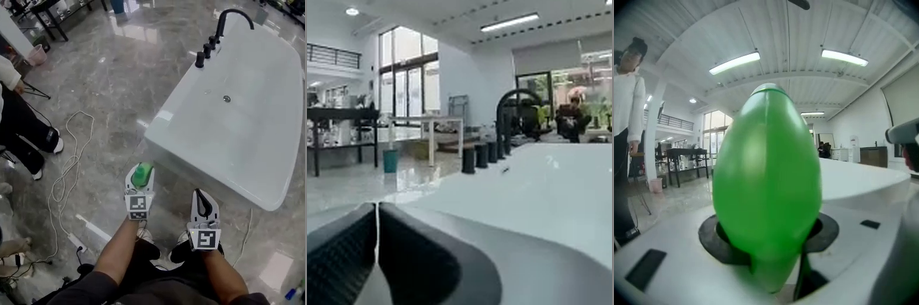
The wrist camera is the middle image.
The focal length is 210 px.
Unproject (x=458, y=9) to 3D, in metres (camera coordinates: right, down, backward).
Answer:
(0.157, -2.846, -3.825)

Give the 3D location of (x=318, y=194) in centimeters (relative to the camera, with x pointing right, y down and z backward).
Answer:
(-129.1, 47.3, -176.6)

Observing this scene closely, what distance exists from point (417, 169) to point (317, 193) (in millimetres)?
1582

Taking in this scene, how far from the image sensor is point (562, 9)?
13.025ft

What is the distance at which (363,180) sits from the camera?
239.4 cm

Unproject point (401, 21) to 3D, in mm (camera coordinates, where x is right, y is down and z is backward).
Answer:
(-1006, -2604, -3648)

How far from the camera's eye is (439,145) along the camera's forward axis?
4.800 metres

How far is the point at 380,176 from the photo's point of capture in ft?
8.670

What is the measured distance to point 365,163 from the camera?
10.544 ft

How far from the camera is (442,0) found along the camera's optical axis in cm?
340.7

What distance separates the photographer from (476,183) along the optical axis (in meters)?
0.700

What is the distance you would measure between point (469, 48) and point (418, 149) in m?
3.539

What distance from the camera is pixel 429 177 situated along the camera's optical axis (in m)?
2.792

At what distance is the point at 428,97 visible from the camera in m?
5.769
